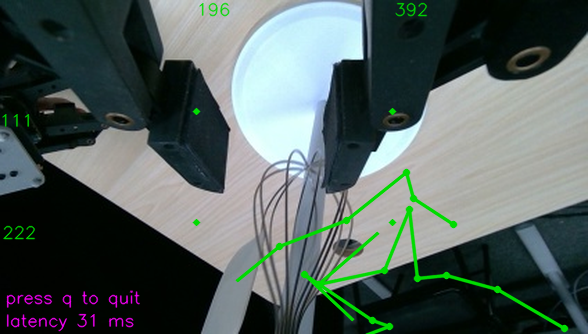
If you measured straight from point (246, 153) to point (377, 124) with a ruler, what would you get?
13.1 inches
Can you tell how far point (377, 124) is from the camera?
2.9 inches
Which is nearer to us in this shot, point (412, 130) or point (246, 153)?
point (412, 130)
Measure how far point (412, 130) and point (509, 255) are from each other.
55.2 inches
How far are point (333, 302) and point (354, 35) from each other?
56.9 inches
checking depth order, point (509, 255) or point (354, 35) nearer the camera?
point (354, 35)
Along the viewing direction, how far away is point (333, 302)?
58.3 inches
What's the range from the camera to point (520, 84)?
11.6 inches
